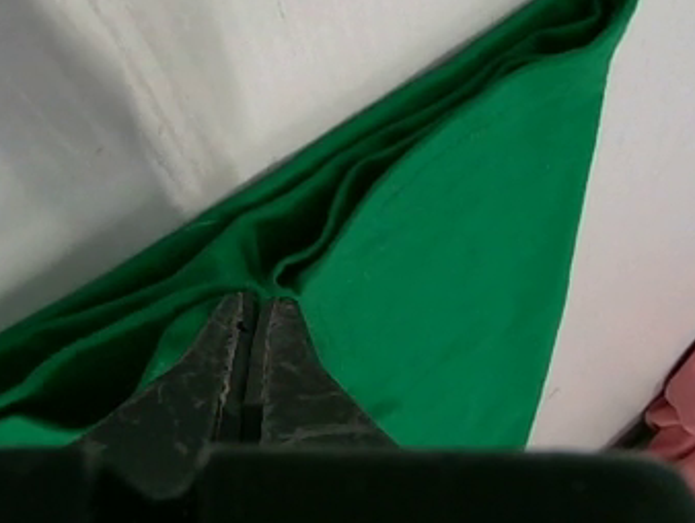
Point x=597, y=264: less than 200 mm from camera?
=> No
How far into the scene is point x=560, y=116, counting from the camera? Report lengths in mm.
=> 223
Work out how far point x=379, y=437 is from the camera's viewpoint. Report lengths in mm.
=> 85
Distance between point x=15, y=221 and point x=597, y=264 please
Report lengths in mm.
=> 270
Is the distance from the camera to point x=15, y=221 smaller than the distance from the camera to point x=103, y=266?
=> Yes
